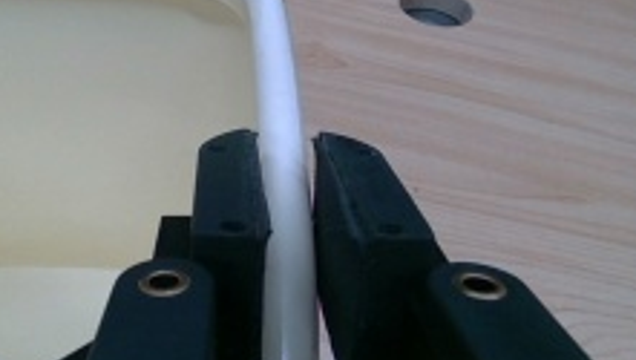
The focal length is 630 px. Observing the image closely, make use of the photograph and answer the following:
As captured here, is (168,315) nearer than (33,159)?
Yes

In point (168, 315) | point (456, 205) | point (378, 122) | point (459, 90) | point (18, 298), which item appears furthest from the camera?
point (459, 90)

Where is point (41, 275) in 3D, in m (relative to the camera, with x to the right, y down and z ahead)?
(-0.113, 0.039, 0.245)

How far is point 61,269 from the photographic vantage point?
0.247 meters

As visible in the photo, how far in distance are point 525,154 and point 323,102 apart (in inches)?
4.29

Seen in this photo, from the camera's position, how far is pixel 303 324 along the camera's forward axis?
3.29 inches

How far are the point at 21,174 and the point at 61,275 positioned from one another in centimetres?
5.1

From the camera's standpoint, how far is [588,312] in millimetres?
284

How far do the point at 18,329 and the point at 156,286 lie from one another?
19.3 cm

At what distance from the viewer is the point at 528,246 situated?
11.96 inches

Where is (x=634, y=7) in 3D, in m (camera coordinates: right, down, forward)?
(0.219, -0.122, 0.464)

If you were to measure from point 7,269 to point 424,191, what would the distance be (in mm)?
196

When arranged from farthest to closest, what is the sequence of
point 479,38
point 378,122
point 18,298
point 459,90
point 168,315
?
1. point 479,38
2. point 459,90
3. point 378,122
4. point 18,298
5. point 168,315

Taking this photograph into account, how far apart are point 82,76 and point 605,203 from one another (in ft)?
0.850

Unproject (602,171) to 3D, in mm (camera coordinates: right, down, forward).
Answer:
(144, -5, 344)

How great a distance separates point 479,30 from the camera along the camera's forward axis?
0.422m

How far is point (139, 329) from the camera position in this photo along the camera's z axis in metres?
0.061

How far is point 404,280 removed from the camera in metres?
0.076

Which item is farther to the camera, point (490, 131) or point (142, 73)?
point (490, 131)

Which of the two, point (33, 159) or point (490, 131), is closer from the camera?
point (33, 159)

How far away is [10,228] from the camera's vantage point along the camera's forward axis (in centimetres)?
23.3

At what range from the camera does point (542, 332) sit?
6.5 cm

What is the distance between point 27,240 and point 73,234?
0.79 inches
